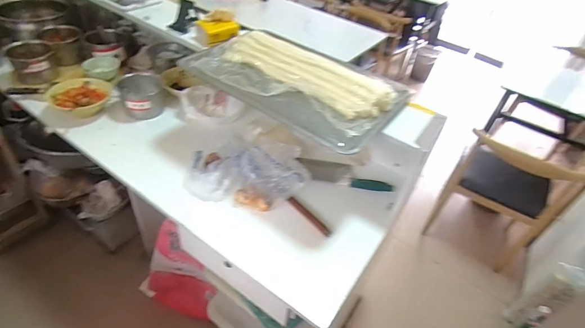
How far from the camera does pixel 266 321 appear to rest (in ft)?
3.022

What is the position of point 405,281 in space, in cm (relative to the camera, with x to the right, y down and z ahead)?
(48.9, 51.1, 150.3)

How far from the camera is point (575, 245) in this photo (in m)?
1.331

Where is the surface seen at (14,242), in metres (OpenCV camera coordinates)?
(-1.146, 0.323, 1.429)

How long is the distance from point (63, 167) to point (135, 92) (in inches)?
16.01

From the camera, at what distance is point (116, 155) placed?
1024 millimetres

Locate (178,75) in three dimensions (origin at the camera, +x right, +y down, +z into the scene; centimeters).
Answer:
(-41.7, -32.4, 127.0)

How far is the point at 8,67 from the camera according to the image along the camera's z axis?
1199 millimetres

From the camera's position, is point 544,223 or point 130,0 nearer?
point 130,0

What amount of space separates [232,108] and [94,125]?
1.441 ft

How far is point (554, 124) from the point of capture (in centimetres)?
218.0

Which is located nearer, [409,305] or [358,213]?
[358,213]

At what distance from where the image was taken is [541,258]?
153.0 cm

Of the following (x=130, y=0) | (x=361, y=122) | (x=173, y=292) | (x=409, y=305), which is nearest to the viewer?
(x=361, y=122)

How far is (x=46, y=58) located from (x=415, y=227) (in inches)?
75.40

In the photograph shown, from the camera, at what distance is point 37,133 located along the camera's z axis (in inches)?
51.65

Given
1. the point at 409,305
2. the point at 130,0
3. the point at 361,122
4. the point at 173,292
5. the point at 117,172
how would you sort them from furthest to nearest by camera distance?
the point at 409,305, the point at 173,292, the point at 130,0, the point at 117,172, the point at 361,122

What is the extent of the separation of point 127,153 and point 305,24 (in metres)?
1.512

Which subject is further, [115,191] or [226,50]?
[115,191]

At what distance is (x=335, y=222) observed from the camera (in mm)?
912

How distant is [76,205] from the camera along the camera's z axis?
52.45 inches

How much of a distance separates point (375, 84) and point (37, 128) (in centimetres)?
125.6

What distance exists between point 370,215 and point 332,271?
0.191m
